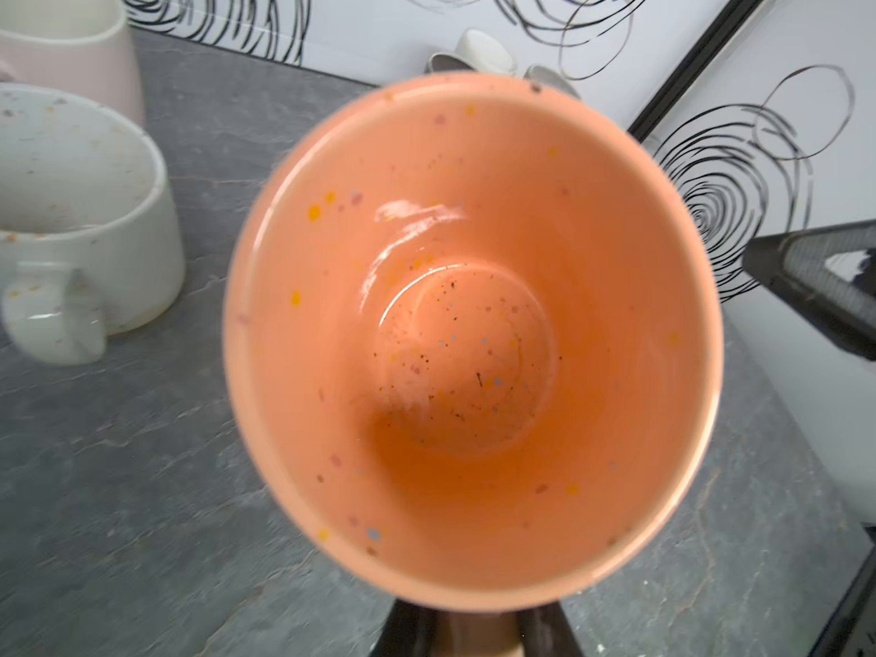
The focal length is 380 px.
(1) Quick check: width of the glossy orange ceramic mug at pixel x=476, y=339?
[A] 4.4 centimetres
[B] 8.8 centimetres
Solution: [B]
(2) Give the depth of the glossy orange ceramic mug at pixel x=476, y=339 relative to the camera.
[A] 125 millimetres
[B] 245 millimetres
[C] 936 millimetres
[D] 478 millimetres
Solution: [A]
